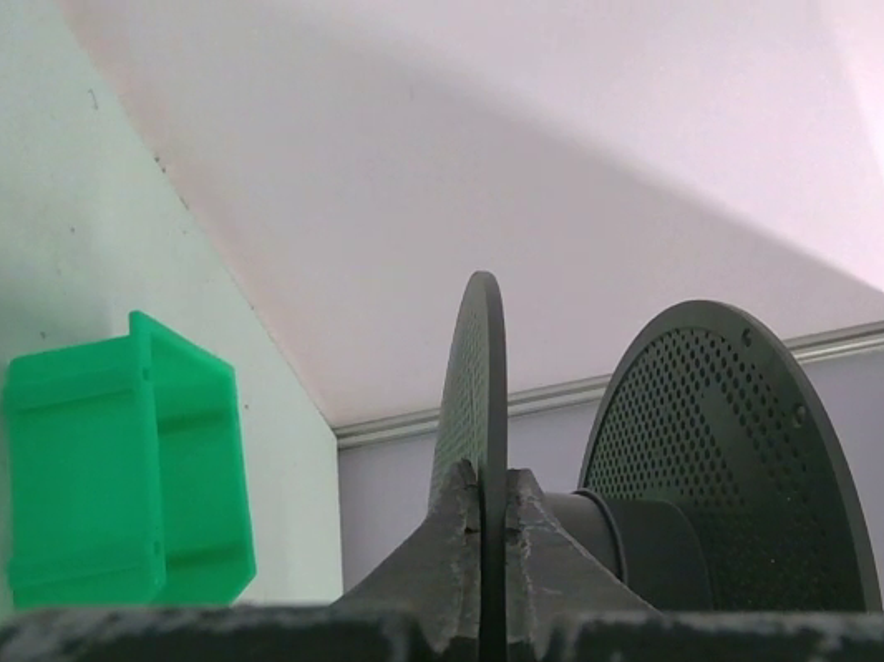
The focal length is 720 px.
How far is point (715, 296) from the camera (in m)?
0.934
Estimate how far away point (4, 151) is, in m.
0.404
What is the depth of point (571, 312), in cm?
92.1
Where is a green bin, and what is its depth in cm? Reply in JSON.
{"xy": [131, 523], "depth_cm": 34.2}
